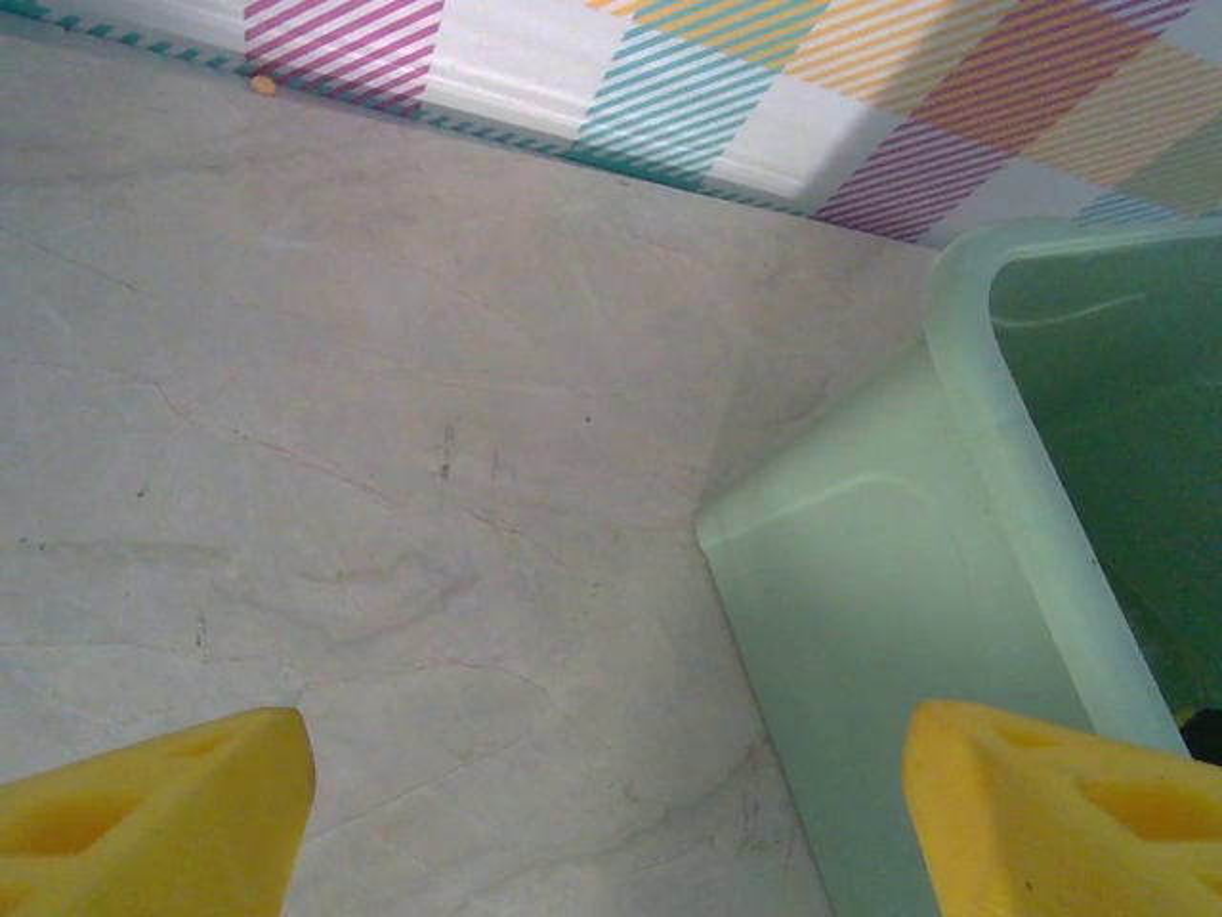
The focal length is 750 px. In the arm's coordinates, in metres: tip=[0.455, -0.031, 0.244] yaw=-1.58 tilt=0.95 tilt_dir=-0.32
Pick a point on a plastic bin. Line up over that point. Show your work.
Plastic bin: pixel (905, 558)
Where the gripper would land: (369, 787)
Gap right in the image ≈ 0.141 m
Gap up in the image ≈ 0.064 m
Image right, in the arm's axes = (cos(yaw), sin(yaw)) = (cos(-1.58), sin(-1.58)) = (-0.009, -1.000)
Image up, in the arm's axes = (-sin(yaw), cos(yaw)) = (1.000, -0.009)
Move = gap right × image right + gap up × image up = 0.141 × (-0.009, -1.000) + 0.064 × (1.000, -0.009) = (0.063, -0.142) m
Goal = tip + move = (0.455, -0.031) + (0.063, -0.142) = (0.518, -0.173) m
Distance to move = √(0.063² + (-0.142)²) = 0.155 m
Already lined up (within 0.02 m)? 0.155 ≥ 0.02, so no
